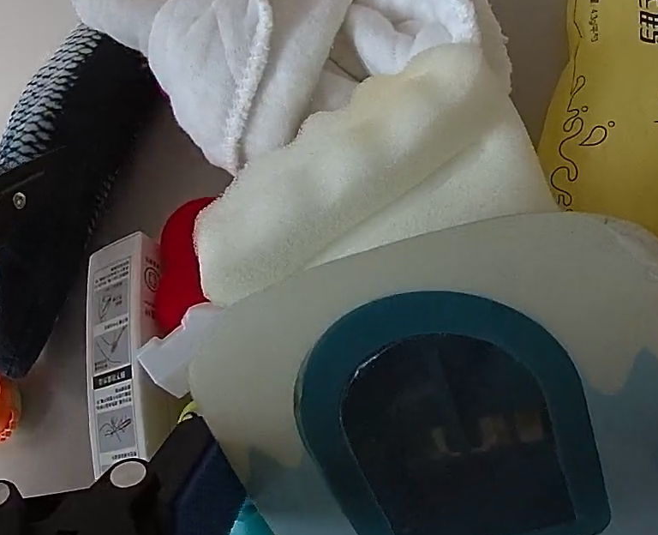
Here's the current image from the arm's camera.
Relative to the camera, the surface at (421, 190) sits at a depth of 10.2 cm.
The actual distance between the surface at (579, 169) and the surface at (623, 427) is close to 7.3 cm.
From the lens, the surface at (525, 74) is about 15.3 cm away.
